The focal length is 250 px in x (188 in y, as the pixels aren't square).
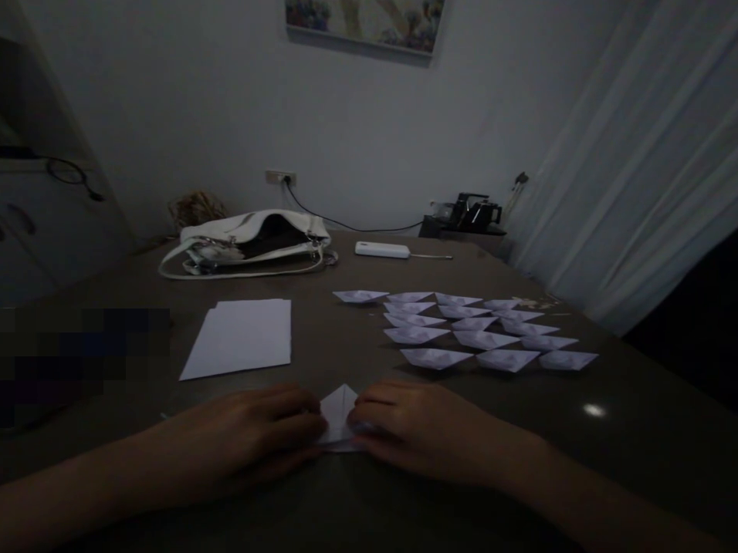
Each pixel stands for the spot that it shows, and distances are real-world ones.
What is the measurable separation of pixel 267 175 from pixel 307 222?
954 mm

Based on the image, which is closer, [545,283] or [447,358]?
[447,358]

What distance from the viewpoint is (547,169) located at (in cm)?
131.0

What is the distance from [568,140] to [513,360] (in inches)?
62.69

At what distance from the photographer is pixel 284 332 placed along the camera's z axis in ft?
1.101

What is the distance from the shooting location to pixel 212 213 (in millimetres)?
1222

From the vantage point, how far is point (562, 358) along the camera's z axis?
1.050 ft

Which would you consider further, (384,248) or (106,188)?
(106,188)

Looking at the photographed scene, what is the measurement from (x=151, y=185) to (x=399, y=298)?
1.387 m

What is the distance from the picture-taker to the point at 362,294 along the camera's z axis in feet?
1.401

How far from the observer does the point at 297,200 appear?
1.401 metres

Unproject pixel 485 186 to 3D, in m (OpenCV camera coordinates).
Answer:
(0.679, -0.700, 1.417)

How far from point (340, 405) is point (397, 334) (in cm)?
13.0

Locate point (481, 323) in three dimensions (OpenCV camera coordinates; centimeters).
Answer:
(17.8, 9.8, 38.2)

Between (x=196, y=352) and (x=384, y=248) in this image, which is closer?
(x=196, y=352)

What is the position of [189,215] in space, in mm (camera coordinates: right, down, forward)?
(-865, -391, 1228)

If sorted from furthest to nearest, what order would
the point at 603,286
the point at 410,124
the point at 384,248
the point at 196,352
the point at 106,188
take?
1. the point at 410,124
2. the point at 106,188
3. the point at 603,286
4. the point at 384,248
5. the point at 196,352

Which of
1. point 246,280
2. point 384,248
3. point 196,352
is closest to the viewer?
point 196,352

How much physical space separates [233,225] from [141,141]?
38.45 inches

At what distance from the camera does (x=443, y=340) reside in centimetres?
34.3

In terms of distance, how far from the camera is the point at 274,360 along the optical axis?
28.6cm

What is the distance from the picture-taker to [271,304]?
39.7cm

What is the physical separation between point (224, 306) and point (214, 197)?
112.0 cm
